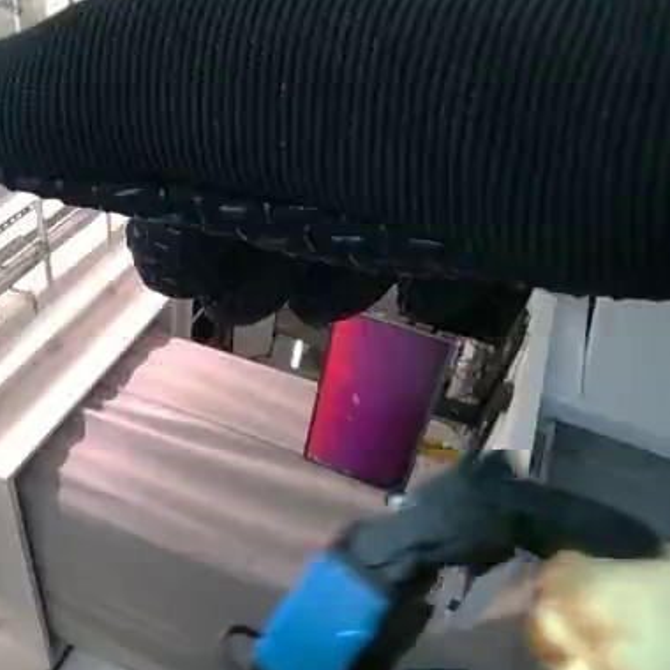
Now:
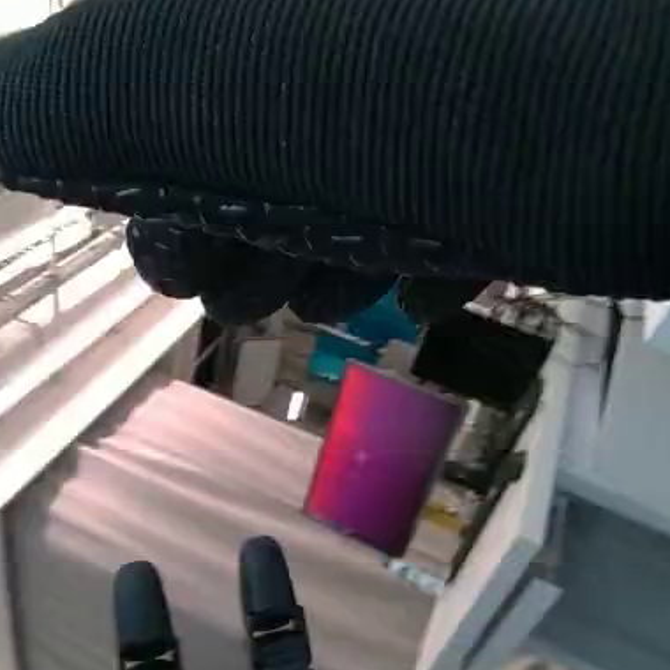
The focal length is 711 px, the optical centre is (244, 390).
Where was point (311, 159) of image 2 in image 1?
on the gripper
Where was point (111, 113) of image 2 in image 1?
on the gripper
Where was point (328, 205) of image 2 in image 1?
on the gripper
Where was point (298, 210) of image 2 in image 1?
on the gripper
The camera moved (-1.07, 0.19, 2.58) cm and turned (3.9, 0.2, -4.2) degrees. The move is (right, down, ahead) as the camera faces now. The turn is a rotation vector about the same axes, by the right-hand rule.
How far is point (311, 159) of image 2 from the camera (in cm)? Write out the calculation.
Same point in image 1: it moves with the camera, so can't triangulate
Estimated depth: about 6.9 cm
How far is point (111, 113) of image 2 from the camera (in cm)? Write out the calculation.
Same point in image 1: it moves with the camera, so can't triangulate
Estimated depth: about 7.3 cm
